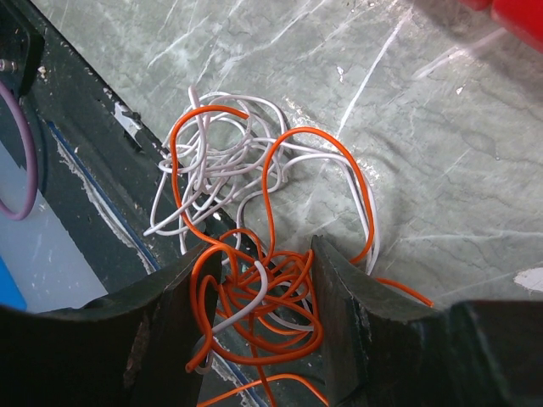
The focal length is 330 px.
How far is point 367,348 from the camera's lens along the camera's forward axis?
5.5 centimetres

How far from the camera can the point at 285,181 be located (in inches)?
6.16

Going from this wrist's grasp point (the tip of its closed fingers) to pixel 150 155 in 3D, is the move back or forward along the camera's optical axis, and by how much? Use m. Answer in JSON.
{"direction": "forward", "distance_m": 0.056}

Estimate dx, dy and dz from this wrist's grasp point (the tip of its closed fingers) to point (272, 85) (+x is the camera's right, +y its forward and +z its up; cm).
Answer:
(0.3, 0.6, 7.3)

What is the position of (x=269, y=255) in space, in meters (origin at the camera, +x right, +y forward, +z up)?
(-0.004, 0.159, -0.026)

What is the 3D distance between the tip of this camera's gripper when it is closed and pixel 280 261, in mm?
18

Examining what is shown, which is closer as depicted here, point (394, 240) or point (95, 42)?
point (394, 240)

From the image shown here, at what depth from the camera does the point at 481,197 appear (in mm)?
116

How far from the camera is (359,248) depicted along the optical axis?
0.463 feet

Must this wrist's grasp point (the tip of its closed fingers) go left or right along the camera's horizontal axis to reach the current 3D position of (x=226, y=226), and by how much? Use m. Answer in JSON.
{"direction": "left", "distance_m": 0.023}

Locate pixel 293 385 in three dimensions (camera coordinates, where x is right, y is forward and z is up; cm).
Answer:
(0.7, 16.5, -9.2)

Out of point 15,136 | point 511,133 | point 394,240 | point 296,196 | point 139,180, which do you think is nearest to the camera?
point 511,133

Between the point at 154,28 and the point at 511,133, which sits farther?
the point at 154,28

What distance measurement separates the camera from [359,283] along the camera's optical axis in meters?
0.091

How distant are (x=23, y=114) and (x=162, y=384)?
294 mm

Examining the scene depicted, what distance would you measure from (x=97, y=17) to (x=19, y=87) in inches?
4.26

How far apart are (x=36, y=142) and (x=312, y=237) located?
25.9 centimetres

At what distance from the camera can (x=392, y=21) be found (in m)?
0.125

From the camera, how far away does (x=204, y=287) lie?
114 mm

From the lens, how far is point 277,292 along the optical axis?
0.162m

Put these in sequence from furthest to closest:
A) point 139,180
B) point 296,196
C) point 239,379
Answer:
1. point 139,180
2. point 239,379
3. point 296,196

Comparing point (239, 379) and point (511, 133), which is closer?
point (511, 133)

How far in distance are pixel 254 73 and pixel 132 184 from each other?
4.45 inches

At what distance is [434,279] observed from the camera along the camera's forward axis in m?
0.127

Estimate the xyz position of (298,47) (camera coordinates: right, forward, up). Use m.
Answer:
(0.009, 0.146, 0.068)

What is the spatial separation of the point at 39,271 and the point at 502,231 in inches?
13.82
